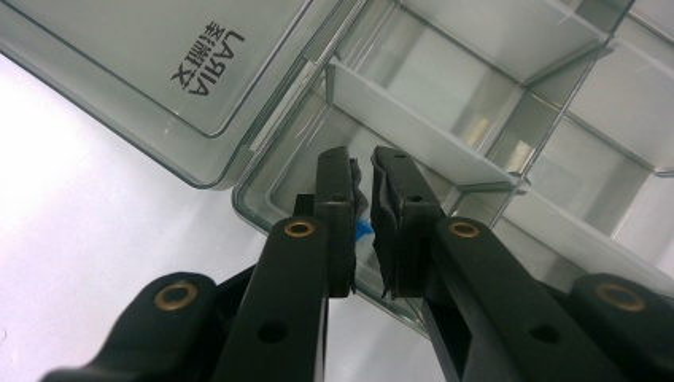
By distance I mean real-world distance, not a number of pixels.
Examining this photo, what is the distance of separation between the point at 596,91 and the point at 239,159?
0.120 meters

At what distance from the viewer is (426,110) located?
0.442ft

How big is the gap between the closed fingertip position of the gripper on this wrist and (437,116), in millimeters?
51

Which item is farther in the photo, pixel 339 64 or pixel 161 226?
pixel 161 226

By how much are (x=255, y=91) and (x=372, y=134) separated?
0.156 ft

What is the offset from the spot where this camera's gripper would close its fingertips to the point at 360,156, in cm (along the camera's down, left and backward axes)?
(-2.0, 0.1, -2.3)

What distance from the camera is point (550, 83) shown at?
0.121 m

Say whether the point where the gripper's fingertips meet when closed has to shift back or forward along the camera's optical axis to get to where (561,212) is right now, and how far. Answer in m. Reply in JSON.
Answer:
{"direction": "back", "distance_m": 0.019}

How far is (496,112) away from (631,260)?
2.63 inches

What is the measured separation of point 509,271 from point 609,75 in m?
0.087

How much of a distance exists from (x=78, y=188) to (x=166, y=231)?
3.8 cm

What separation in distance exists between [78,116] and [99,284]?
6.5cm

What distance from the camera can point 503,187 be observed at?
0.100m

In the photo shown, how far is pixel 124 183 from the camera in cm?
13.3

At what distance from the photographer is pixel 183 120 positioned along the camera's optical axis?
0.115 m

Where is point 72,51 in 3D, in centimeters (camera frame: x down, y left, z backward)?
(-5.2, 9.8, -12.7)

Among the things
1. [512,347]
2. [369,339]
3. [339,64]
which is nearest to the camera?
[512,347]

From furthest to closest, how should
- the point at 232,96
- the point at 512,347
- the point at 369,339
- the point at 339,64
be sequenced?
the point at 369,339 > the point at 232,96 > the point at 339,64 > the point at 512,347

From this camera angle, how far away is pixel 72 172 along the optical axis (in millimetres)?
132

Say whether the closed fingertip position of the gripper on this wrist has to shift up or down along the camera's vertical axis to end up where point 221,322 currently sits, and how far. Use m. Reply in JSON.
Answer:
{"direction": "down", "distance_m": 0.017}

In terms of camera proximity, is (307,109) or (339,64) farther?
(307,109)

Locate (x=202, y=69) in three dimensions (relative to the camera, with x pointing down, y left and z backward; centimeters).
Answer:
(-4.1, 4.5, -11.7)

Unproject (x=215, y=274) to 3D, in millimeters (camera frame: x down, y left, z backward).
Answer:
(33, 47, -134)

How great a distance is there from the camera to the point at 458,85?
5.33 inches

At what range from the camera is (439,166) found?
0.410 ft

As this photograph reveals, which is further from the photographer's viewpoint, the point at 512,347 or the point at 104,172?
the point at 104,172

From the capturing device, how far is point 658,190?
13.8cm
